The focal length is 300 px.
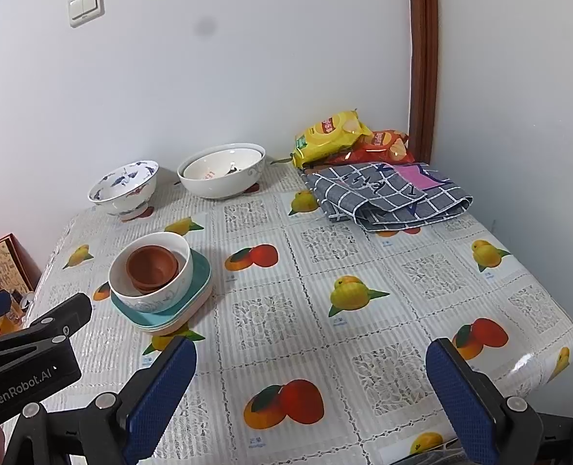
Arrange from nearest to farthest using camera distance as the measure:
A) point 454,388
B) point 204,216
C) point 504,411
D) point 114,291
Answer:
point 504,411 → point 454,388 → point 114,291 → point 204,216

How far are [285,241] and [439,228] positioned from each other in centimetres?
26.5

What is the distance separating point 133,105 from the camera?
60.2 cm

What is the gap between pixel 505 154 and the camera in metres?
0.495

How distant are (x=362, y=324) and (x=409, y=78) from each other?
0.690 metres

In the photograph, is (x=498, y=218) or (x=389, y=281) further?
(x=498, y=218)

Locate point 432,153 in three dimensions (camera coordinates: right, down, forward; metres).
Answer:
(0.412, -0.234, 0.767)

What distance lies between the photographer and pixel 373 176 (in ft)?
1.807

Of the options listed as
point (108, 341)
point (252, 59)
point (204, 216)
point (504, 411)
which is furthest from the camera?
point (252, 59)

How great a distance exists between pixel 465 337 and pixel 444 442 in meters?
0.137

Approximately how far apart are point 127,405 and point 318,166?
652mm

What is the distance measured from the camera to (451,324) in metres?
0.318

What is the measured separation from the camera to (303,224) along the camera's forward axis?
1.685 feet

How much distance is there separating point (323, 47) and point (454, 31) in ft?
1.069

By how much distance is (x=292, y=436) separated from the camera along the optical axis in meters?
0.240

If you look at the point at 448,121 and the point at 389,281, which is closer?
the point at 389,281

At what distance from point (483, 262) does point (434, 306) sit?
0.451 feet

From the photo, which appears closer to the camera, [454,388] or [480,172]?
[454,388]

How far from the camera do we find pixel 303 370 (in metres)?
0.299

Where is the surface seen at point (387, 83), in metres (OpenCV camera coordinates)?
(0.260, -0.404, 0.697)

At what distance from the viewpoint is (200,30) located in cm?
54.3

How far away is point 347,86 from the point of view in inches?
27.05

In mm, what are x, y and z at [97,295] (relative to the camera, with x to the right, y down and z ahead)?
(-323, 98, 426)
